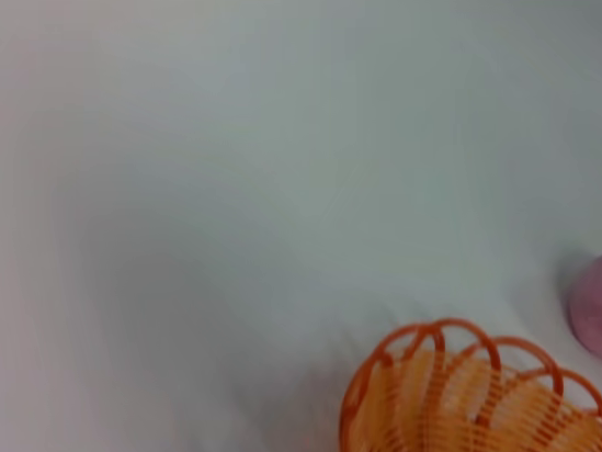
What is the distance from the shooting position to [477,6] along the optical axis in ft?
1.804

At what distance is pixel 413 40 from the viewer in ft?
1.559

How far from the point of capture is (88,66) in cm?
32.8

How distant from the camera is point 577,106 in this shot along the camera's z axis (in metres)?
0.520

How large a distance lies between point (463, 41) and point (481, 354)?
27.4cm

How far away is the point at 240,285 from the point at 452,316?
0.368 ft

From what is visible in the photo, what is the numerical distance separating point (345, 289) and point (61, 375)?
133mm

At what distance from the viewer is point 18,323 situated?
24.4 cm

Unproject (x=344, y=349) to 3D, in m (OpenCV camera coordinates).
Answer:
(0.019, 0.055, 0.296)

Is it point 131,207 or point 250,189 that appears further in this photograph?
point 250,189

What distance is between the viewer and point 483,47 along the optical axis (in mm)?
511

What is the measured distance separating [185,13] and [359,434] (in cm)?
25.2

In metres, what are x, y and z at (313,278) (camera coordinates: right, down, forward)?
(0.006, 0.024, 0.312)

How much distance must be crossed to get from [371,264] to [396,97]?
140 mm

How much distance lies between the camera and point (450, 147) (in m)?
0.418

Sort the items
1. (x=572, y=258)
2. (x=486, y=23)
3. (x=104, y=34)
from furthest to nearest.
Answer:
(x=486, y=23) → (x=572, y=258) → (x=104, y=34)

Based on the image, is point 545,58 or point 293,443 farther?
point 545,58

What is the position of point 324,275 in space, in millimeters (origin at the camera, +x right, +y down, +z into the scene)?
(11, 24, 315)

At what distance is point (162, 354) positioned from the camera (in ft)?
0.852

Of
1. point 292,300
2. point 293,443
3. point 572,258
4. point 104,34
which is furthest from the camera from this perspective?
point 572,258

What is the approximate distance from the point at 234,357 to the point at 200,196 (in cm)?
8.0

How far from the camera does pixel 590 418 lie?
290mm

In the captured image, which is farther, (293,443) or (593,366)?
(593,366)
